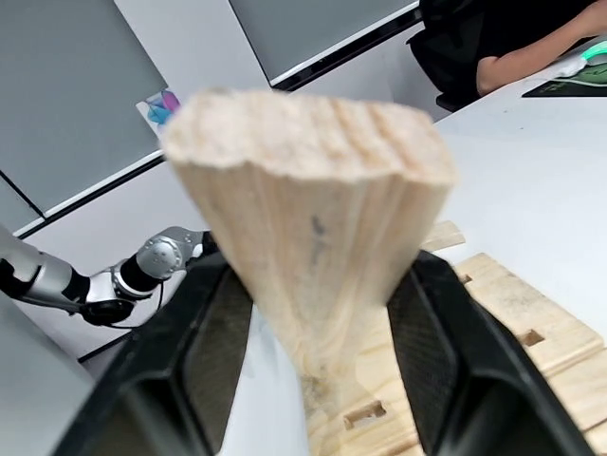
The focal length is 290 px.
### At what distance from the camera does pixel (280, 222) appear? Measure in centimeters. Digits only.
5.9

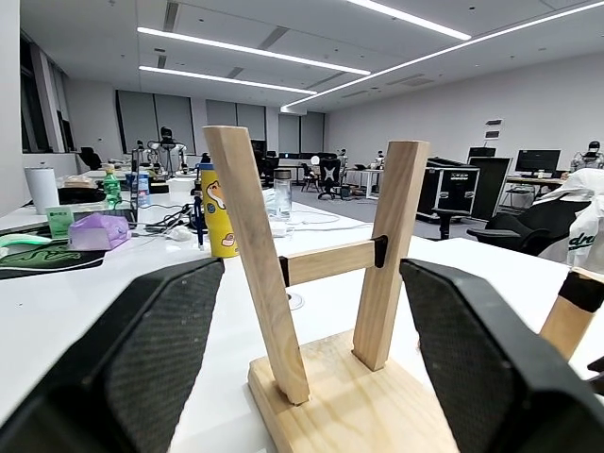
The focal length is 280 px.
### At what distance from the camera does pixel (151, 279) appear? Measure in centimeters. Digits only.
7.0

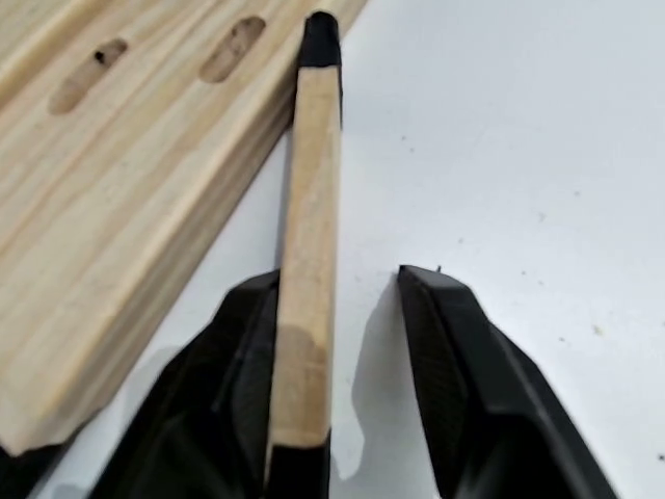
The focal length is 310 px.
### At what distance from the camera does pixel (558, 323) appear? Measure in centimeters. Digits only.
9.3

